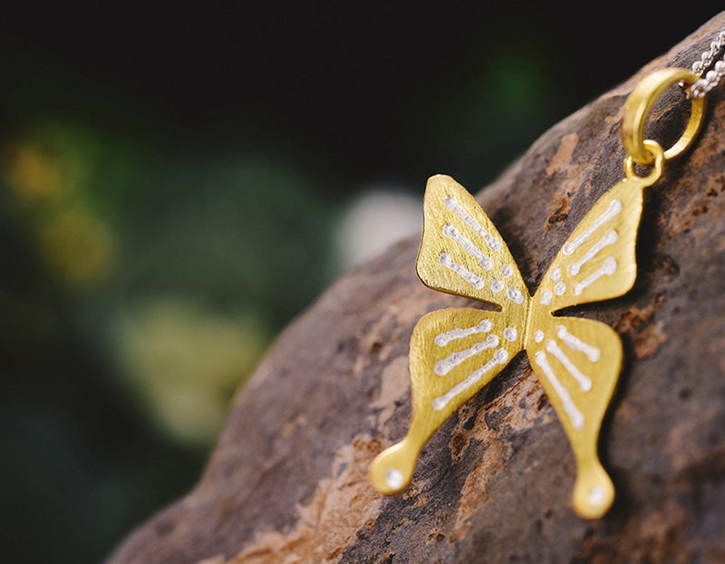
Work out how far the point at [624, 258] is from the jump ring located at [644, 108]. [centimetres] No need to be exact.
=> Roughly 1 cm in a straight line.
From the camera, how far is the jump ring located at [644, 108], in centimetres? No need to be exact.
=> I'd say 5 cm.
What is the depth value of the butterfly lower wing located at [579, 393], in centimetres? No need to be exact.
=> Estimated at 5 cm.
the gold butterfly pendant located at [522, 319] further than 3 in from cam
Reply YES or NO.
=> NO.
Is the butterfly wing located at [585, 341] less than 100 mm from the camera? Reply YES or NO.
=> YES.
